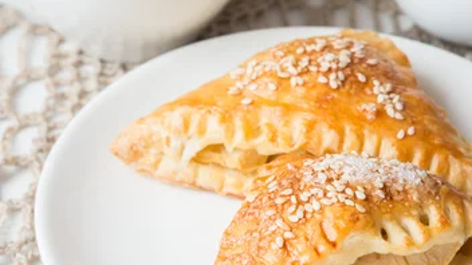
### the spot at pixel (199, 153) further than 10 in from cam
Yes.

### Distance of the spot at pixel (220, 188) relative to the baked pastry triangle at (302, 117), in inches?
1.5

### Estimate the distance between the camera and the baked pastry triangle at (302, 117). Give it in inches.
21.8

### Measure how far the spot at pixel (199, 153) and the spot at pixel (362, 142) are from each other. Give it in inches.
2.3

